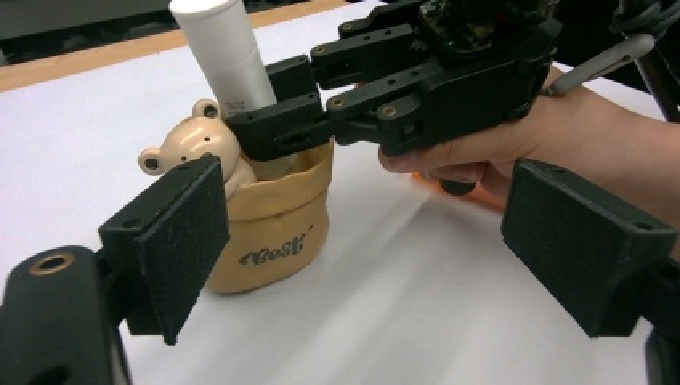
What distance is point (x=344, y=361) from the camera at? In cm, please. Round it. Answer in JSON. Answer: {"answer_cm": 17}
What is the Euclidean distance between the white tube near (x=223, y=52) and point (x=417, y=169)? In cm, please. Round it. Answer in JSON. Answer: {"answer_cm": 10}
Estimate how far from the lens the white tube near (x=223, y=52) is. In cm, please. Round it. Answer in JSON. Answer: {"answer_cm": 13}
Depth to point (x=177, y=358), please. In cm, please. Round it. Answer in JSON. Answer: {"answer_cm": 16}
